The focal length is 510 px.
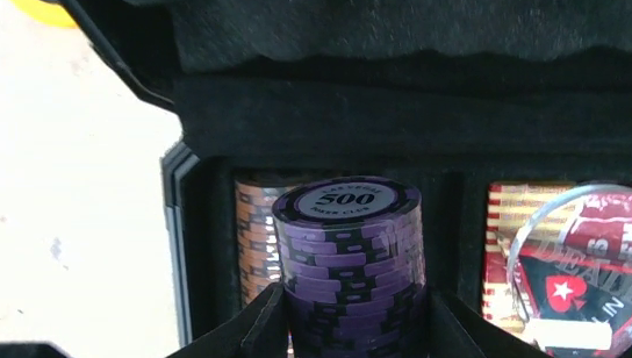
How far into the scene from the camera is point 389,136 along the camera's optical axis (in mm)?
147

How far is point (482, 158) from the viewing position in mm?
164

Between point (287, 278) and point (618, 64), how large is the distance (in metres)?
0.114

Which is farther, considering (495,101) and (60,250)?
(60,250)

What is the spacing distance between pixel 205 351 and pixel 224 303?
0.381 ft

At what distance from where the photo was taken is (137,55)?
14.7 cm

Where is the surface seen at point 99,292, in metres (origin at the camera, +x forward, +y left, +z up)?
(0.256, 0.104, -0.055)

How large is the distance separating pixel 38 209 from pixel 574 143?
0.234 meters

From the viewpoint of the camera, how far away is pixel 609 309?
0.172m

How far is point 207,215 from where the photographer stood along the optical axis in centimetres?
19.0

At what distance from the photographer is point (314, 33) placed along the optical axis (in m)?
0.143

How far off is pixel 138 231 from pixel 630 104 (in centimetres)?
20.8

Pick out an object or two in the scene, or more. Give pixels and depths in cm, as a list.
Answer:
- open briefcase [472, 114]: 14.0 cm

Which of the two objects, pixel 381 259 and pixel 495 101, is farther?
pixel 495 101

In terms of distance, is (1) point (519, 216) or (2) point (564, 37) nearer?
(2) point (564, 37)

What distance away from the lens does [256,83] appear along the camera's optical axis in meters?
0.153

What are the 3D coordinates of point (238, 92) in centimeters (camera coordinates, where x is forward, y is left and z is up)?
(15.5, 2.3, 2.6)

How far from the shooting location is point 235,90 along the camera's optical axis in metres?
0.155
